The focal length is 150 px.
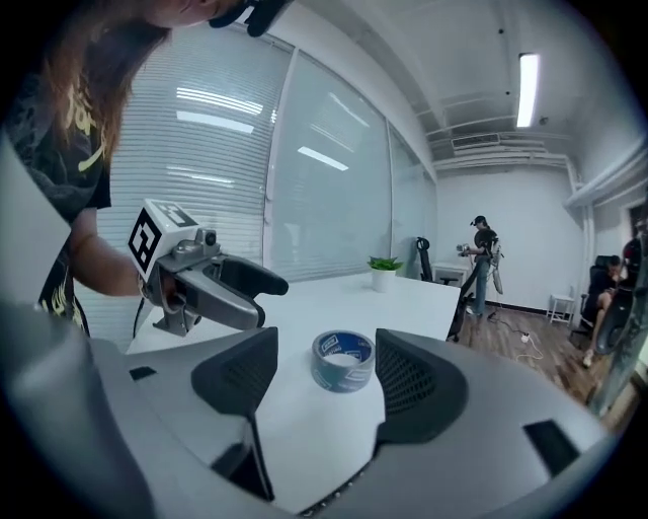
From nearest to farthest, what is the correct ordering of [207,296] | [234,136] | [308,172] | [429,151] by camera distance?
[207,296], [234,136], [308,172], [429,151]

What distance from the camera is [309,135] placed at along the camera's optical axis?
2.282ft

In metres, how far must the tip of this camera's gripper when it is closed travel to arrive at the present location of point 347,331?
0.16

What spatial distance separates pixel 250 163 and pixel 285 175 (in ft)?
0.52

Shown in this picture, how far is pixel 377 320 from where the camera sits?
37.0 centimetres

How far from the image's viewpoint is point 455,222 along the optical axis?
8.134ft

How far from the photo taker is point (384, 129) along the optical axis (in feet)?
3.98

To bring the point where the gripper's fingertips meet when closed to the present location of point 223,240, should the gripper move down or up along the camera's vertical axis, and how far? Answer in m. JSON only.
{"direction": "up", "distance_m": 0.108}

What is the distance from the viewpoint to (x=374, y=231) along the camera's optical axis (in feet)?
3.68

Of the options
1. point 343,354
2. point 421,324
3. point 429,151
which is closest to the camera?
point 343,354

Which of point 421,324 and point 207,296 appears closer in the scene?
point 207,296

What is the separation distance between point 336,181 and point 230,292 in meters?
0.87

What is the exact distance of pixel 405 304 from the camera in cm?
48.2

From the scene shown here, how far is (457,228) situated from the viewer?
2451mm

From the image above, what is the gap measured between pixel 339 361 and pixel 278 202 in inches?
24.37

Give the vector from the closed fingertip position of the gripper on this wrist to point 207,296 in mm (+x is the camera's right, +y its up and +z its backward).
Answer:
(-101, 16, -10)

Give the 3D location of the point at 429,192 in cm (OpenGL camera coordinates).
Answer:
(180.9, 109.6, -223.4)

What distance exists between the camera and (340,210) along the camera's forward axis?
0.88m

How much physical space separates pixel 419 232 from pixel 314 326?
2060 mm

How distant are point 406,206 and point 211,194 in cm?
171.8

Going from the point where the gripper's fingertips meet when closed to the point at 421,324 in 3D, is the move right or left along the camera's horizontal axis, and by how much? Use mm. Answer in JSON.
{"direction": "right", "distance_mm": 258}

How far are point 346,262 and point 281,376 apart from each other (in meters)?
0.80

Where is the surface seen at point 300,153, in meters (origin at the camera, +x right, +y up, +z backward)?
(-0.126, 0.508, -0.675)

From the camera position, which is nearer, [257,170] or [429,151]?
[257,170]

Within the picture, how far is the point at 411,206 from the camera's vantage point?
1.63 m

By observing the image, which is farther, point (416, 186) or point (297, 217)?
point (416, 186)

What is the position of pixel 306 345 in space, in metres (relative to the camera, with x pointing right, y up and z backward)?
(-0.036, -0.168, -0.261)
